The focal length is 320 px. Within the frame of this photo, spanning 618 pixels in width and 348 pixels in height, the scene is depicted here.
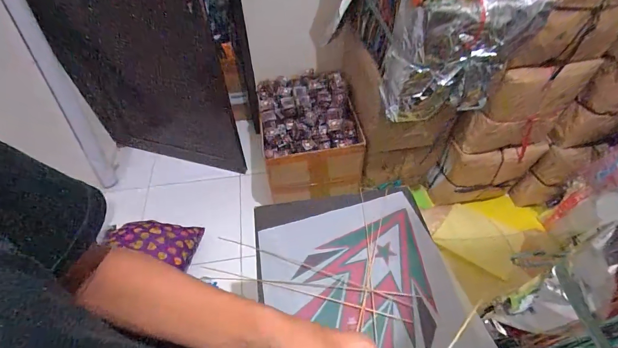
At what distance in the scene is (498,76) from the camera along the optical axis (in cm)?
105.3

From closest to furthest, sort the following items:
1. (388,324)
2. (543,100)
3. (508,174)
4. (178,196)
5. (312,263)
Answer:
(388,324), (312,263), (543,100), (508,174), (178,196)

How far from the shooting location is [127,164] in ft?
6.17

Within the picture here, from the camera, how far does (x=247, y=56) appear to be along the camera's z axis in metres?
1.76

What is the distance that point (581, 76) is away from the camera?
114.7cm

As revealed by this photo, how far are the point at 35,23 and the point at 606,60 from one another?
2.19 meters

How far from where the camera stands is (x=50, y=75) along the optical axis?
1399 millimetres

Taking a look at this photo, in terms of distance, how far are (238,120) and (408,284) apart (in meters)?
1.83

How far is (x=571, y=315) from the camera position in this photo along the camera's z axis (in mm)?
502

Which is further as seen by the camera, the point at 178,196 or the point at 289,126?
the point at 178,196

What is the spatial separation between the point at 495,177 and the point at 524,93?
1.479ft

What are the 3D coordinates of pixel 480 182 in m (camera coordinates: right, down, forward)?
(0.821, 0.039, 1.513)

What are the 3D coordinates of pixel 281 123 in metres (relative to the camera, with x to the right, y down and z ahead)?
(-0.130, -0.235, 1.472)

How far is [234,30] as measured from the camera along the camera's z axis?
64.36 inches

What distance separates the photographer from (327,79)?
151.4 centimetres

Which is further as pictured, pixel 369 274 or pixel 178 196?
pixel 178 196

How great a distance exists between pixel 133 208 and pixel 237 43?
112.1 cm

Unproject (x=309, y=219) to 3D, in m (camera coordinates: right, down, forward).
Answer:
(0.002, 0.111, 0.760)

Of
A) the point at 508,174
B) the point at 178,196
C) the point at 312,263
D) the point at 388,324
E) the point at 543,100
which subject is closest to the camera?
the point at 388,324

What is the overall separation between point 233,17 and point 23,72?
936 millimetres

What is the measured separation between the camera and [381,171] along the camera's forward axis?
153.5 cm

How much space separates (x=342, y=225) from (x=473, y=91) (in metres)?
0.67
